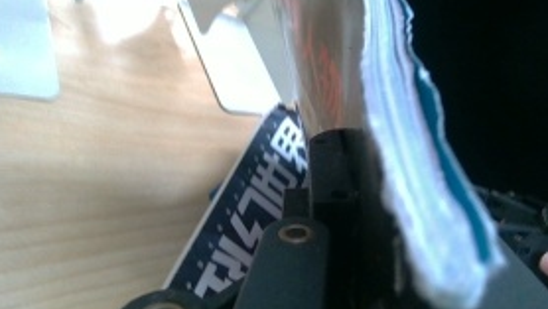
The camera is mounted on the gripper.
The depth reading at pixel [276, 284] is 6.2 cm.
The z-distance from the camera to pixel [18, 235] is 22.6 cm.
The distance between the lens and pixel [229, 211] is 27.0 cm.
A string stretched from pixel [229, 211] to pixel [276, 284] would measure 21.0 cm.
